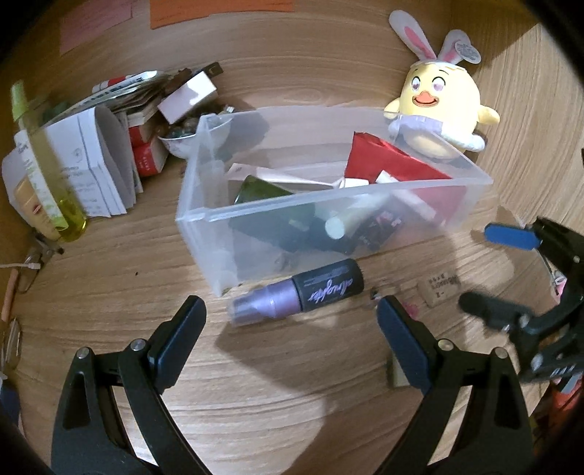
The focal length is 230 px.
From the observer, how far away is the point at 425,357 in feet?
0.20

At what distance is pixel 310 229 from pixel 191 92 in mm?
231

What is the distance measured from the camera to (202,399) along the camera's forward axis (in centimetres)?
10.2

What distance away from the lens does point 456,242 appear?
192mm

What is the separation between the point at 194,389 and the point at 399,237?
0.623 feet

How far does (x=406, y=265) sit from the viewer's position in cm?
17.4

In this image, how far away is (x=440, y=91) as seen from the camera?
8.87 inches

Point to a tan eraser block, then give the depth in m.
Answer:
(438,289), 0.149 m

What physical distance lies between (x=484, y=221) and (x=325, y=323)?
0.849 feet

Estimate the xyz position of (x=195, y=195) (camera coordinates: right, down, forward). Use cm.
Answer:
(-5.4, -2.3, 11.6)

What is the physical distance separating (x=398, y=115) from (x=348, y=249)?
21.9 cm

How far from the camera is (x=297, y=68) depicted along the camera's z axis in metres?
0.28

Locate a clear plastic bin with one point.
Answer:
(203, 215)

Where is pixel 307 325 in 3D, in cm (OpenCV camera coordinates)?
(1.0, 6.0, 14.1)

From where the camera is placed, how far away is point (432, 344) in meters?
0.07

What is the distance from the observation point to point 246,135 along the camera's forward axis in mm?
225

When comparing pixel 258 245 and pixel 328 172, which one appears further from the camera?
pixel 328 172

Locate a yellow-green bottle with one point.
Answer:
(48,164)

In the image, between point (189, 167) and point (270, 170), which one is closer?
point (189, 167)

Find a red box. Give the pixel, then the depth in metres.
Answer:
(393, 160), 0.197 metres

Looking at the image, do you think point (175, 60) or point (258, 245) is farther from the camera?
point (175, 60)
